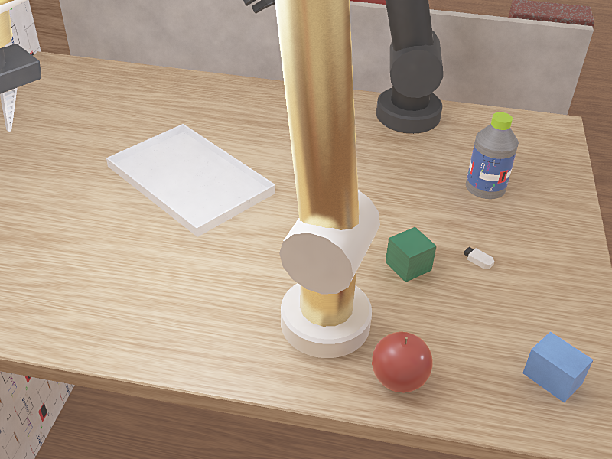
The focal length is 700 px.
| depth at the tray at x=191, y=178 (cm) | 114 |
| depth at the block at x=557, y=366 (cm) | 81 |
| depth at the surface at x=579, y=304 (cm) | 95 |
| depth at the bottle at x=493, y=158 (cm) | 108 |
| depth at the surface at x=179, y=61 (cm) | 160 |
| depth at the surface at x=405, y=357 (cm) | 80 |
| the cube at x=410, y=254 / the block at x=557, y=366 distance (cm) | 24 |
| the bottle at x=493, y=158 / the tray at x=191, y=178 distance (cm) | 48 |
